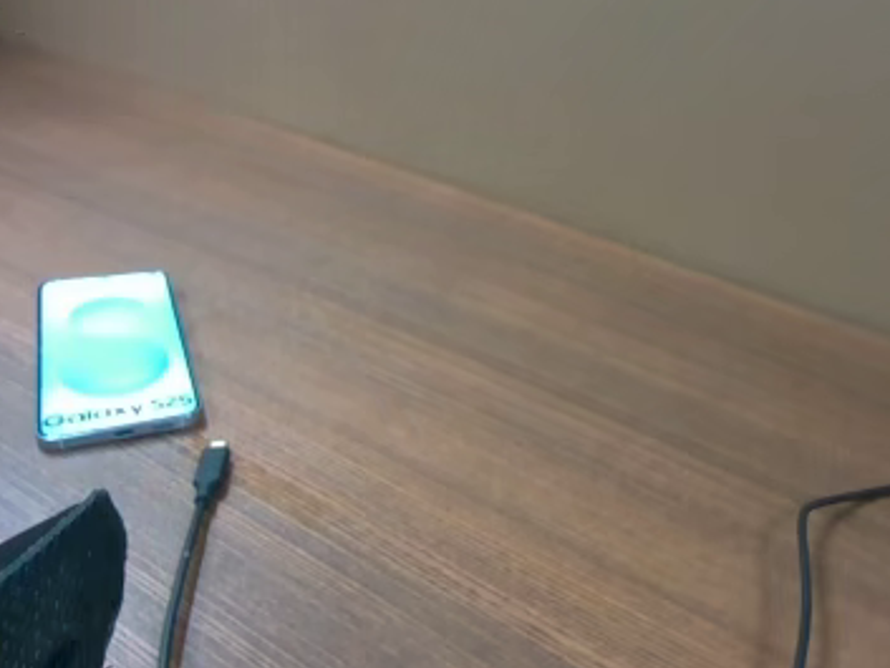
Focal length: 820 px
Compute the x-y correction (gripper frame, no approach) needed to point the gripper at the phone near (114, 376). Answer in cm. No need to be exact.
Move 20cm left and 15cm down.
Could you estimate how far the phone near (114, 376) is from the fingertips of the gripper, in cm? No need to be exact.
Something like 36cm.
